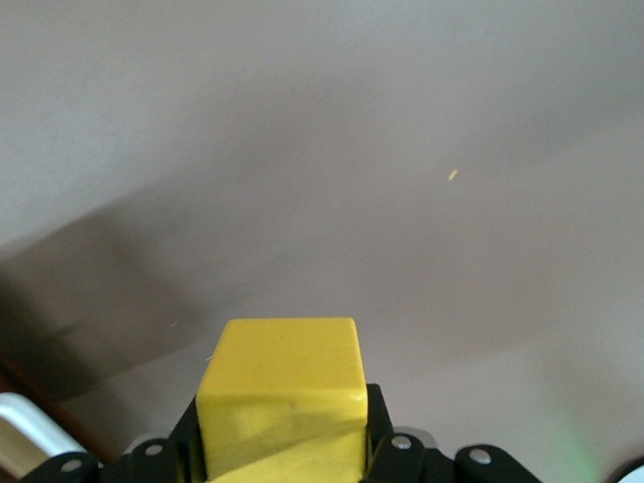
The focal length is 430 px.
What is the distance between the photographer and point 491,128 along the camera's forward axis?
0.349 m

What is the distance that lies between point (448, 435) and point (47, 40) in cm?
56.0

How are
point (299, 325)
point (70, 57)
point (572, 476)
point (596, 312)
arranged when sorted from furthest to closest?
point (572, 476), point (596, 312), point (70, 57), point (299, 325)

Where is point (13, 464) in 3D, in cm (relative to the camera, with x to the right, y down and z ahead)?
(-23.2, 16.8, 31.0)

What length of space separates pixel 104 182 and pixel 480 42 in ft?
1.083

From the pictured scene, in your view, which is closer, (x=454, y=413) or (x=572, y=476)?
(x=454, y=413)

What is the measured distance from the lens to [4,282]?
41.8 centimetres

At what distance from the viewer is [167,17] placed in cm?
31.6

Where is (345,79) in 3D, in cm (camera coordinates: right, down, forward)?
(1.8, -12.7, 33.4)

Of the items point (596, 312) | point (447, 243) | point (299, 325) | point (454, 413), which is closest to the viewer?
point (299, 325)

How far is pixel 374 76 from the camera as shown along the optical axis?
1.092 ft

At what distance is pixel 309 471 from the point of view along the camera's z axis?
127mm

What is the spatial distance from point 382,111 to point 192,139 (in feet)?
0.520

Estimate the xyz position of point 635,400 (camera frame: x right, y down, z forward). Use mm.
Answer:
(354, 179, 476)

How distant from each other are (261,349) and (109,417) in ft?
1.512

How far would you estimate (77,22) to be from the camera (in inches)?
12.53

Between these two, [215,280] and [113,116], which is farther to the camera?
[215,280]

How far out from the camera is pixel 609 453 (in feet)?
1.688

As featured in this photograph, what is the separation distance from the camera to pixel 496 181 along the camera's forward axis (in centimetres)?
36.8

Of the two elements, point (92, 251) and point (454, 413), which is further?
point (454, 413)

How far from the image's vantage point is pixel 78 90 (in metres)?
0.339

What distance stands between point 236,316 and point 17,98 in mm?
268

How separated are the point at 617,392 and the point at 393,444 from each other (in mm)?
488
